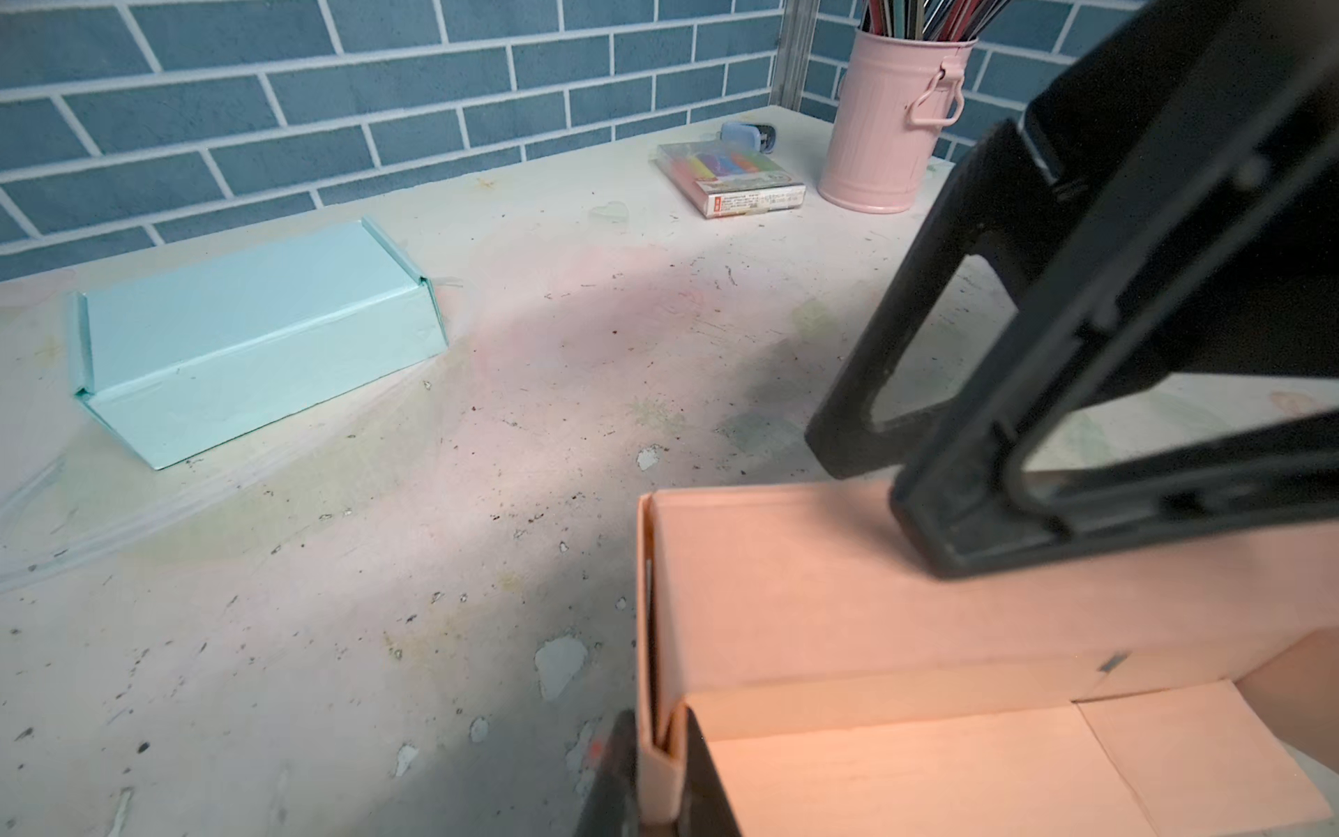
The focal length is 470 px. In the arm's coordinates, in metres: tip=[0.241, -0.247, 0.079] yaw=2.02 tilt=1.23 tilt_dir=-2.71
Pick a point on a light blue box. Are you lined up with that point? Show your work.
Light blue box: pixel (211, 347)
Going straight down, the gripper lands at: (638, 806)
Offset right in the picture: about -0.205 m
Offset up in the picture: about 0.166 m
Picture right, in the arm's axes = (cos(yaw), sin(yaw)) = (cos(2.02), sin(2.02)) = (-0.434, 0.901)
Picture up, in the arm's axes = (-sin(yaw), cos(yaw)) = (-0.901, -0.434)
Move = offset right * picture right + offset up * picture up = -0.205 * (-0.434, 0.901) + 0.166 * (-0.901, -0.434) = (-0.061, -0.257) m
New position = tip + move = (0.241, -0.247) + (-0.061, -0.257) = (0.180, -0.504) m
Distance to move = sqrt((-0.061)^2 + (-0.257)^2) = 0.264 m
Lined up (within 0.02 m)? 0.264 >= 0.02, so no
